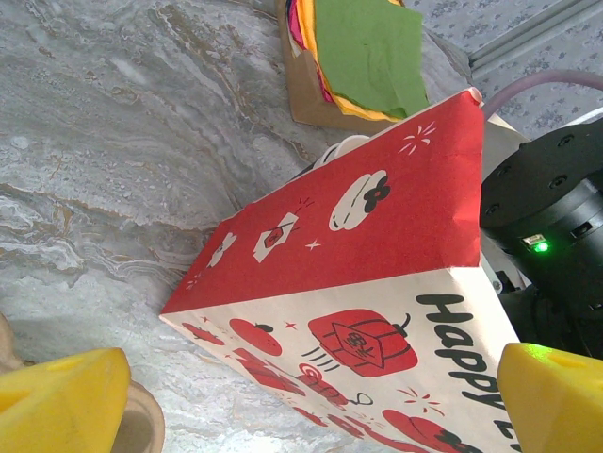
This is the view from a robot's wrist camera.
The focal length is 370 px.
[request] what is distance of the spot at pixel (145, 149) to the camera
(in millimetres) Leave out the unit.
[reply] 336
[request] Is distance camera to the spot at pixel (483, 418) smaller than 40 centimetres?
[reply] yes
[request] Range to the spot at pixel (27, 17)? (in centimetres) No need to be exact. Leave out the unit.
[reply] 30
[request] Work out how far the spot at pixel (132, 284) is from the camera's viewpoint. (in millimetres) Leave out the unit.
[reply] 308
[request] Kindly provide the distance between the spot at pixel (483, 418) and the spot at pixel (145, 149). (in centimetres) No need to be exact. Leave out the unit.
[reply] 32
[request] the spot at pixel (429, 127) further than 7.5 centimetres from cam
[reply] yes
